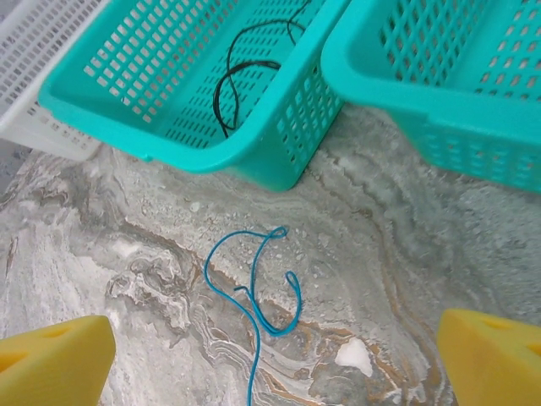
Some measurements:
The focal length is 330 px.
how much do i slide the jaws over and up or down so they're lined up on the teal basket at [451, 67]
(Unit: inches) Roughly is fine. Reply in plain English. The offset is 5 in to the right and 2 in up.
Determine if the end effector, advanced 4 in along its pointing direction, would still be short of the teal basket at [451, 67]. True or false? true
